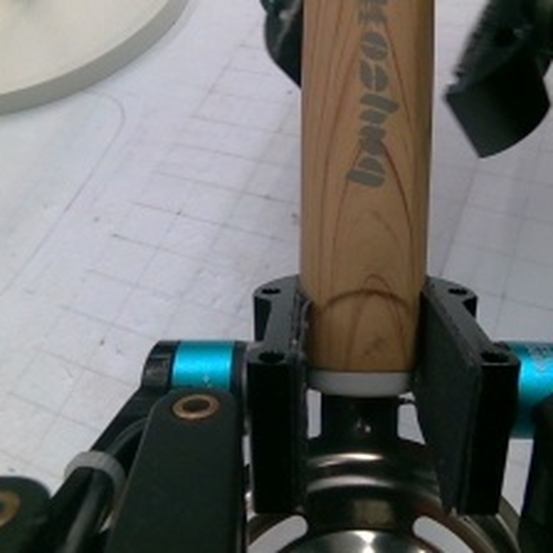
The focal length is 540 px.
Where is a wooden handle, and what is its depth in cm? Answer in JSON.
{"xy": [369, 35], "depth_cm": 8.4}
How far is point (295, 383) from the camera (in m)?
0.07
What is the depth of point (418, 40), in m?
0.08
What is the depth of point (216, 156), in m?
0.26
